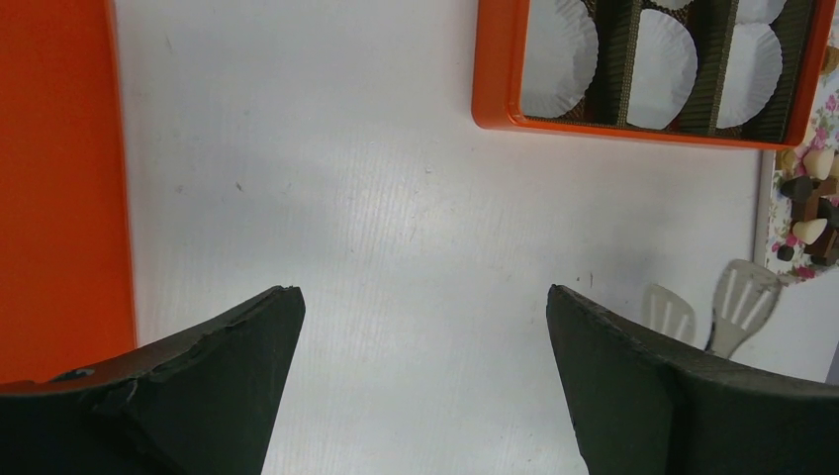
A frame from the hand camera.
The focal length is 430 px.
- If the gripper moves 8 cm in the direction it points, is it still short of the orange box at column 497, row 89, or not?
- yes
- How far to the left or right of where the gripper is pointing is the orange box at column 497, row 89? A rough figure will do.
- right: 5 cm
